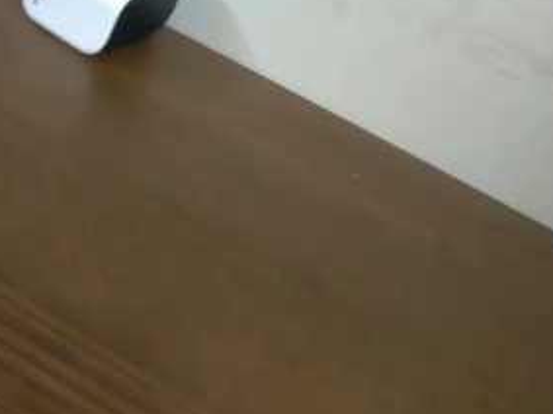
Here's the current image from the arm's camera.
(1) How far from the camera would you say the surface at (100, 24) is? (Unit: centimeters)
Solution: About 49.6 cm.
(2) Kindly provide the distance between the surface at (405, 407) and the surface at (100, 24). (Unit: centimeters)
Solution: Somewhere around 35.9 cm.
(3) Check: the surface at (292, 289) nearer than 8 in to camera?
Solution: No
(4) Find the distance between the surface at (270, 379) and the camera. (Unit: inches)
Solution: About 13.0 in from the camera.
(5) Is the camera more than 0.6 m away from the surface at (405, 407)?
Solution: No
